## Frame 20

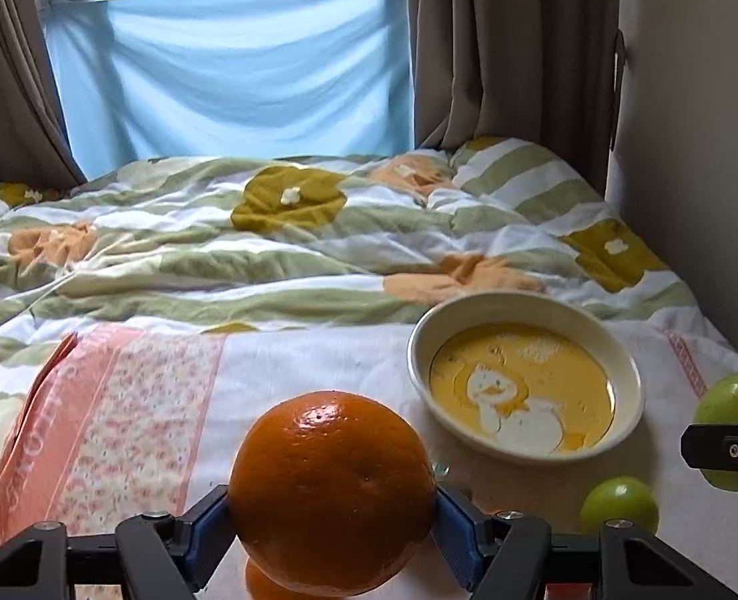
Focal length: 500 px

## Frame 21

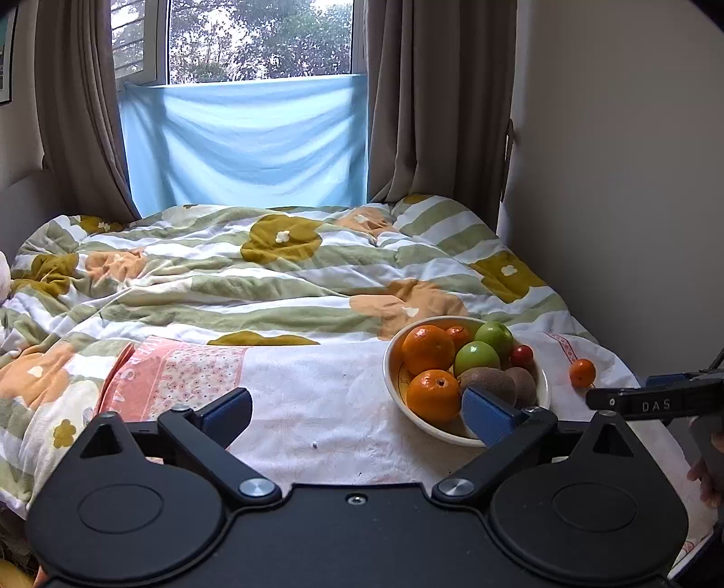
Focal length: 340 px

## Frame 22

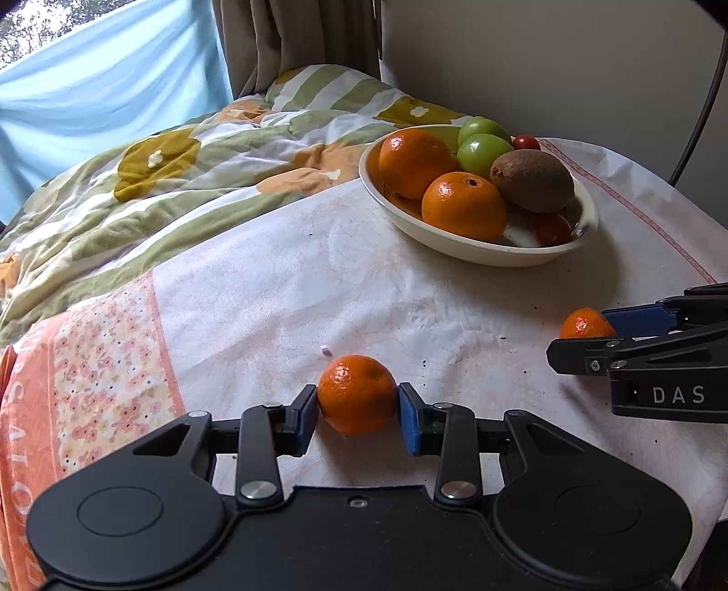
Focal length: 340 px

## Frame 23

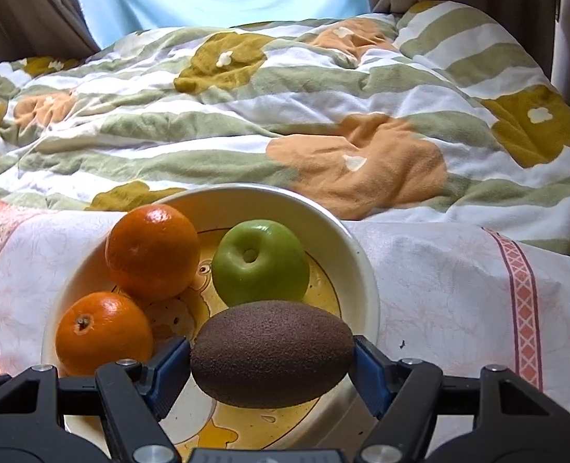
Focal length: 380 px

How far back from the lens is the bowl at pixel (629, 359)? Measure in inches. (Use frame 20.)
15.3 inches
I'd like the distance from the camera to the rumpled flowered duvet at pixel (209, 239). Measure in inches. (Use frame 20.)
40.3 inches
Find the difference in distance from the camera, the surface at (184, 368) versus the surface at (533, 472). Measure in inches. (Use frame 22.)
4.9 inches
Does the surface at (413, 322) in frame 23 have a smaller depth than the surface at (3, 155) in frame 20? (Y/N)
Y
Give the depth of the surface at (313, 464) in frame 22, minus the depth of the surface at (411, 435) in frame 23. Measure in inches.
3.6 inches
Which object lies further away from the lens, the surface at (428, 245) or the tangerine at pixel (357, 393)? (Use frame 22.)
the surface at (428, 245)
